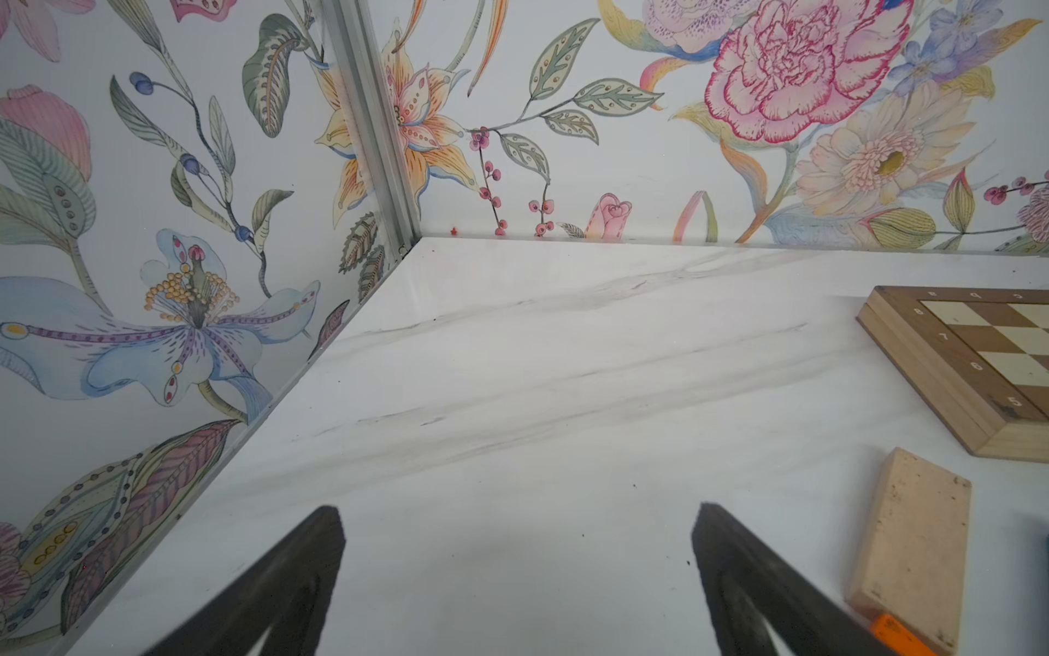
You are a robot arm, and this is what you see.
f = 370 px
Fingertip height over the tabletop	0.102 meters
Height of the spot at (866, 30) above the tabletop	0.169 meters
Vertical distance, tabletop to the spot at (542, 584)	0.000 meters
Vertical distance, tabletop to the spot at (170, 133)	0.159 meters
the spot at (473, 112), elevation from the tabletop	0.123 meters
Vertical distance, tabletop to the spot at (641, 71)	0.151 meters
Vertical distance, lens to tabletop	0.200 meters
